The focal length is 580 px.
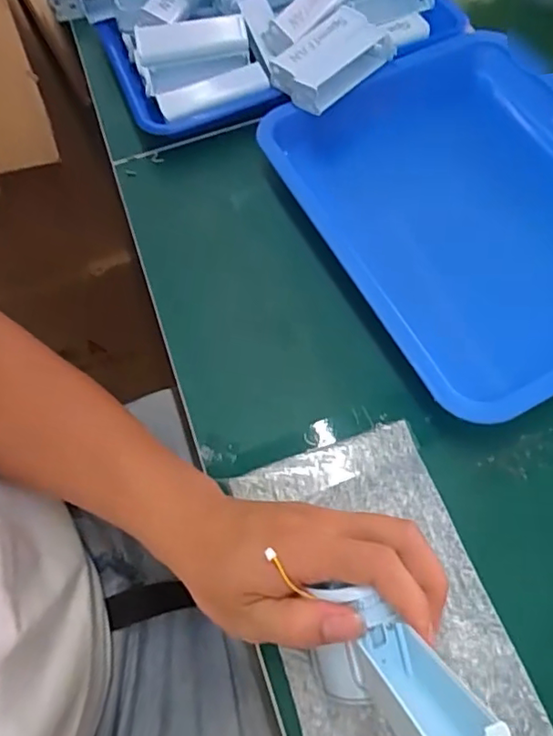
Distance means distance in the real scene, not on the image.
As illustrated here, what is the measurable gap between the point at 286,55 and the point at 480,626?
0.461 metres

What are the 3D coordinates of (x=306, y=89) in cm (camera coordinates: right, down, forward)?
(2.6, -22.9, 46.1)

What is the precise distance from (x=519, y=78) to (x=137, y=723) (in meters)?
0.608

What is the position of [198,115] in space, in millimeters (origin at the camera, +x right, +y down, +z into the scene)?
(-71, -237, 534)

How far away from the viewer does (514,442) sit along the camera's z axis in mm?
372

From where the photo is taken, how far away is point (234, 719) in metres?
0.480

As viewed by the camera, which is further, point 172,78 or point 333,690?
point 172,78

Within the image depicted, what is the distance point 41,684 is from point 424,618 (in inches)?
8.85

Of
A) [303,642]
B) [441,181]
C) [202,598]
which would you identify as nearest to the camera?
[303,642]

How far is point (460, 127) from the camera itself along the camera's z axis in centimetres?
52.2

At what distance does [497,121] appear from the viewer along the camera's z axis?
493mm

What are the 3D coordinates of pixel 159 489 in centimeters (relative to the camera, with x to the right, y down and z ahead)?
(-6.3, 6.6, 33.4)

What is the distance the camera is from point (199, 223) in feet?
1.633

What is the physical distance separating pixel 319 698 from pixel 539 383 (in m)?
0.222

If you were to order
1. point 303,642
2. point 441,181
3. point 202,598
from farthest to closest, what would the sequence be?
point 441,181 → point 202,598 → point 303,642

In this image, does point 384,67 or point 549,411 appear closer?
point 549,411

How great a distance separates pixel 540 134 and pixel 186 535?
0.432m

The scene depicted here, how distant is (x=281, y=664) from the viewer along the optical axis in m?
0.332

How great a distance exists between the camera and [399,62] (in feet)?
1.660

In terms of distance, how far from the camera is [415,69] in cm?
51.2

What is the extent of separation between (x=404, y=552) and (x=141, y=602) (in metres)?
0.257

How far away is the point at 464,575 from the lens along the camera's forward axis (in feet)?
1.101

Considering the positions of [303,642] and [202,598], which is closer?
[303,642]
